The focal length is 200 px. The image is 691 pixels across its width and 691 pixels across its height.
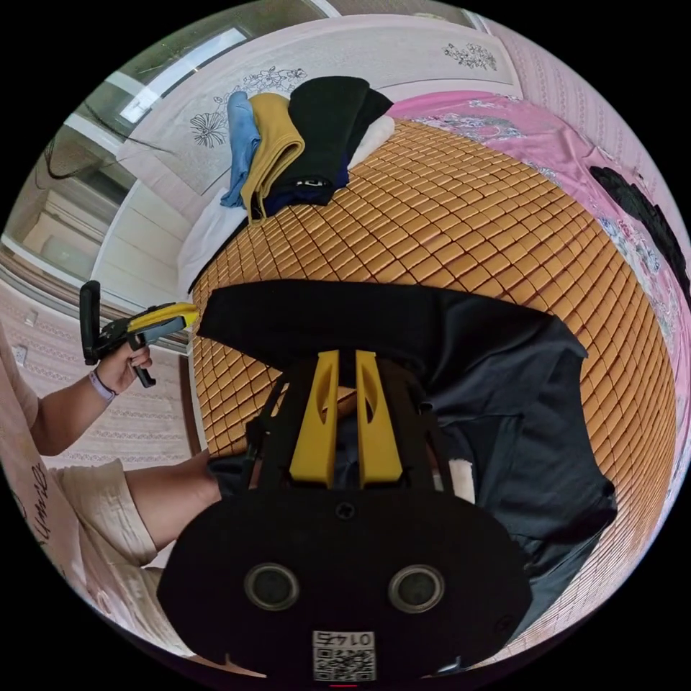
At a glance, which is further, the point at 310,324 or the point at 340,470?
the point at 310,324

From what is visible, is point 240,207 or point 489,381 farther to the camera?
point 240,207

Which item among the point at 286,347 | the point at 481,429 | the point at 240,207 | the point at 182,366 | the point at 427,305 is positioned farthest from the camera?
the point at 182,366

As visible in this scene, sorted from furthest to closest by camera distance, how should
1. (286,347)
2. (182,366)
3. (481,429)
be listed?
(182,366)
(286,347)
(481,429)

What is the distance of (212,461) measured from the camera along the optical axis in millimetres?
303

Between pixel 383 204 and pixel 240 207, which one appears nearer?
pixel 383 204

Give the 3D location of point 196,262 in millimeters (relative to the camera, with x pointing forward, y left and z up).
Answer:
(468, 448, 265)

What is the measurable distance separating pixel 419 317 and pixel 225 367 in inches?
13.52

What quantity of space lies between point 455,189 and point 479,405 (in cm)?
35.6

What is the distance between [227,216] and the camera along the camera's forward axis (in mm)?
424

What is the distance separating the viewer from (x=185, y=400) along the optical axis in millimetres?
1192

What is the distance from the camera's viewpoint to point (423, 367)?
21.1 cm

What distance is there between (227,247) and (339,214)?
1.146ft

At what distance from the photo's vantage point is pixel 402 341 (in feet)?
0.755

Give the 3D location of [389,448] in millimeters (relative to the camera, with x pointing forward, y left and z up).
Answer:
(65, -15, -34)

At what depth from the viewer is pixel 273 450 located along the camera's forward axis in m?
0.063

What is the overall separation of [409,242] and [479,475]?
0.316 m

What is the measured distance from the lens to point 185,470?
0.326 metres

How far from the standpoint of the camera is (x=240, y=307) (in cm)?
35.5

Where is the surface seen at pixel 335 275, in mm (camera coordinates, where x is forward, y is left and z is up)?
(298, 18, 117)

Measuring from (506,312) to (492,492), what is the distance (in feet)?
0.688

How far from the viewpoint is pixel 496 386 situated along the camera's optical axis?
178mm

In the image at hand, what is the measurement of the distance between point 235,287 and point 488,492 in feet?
1.783
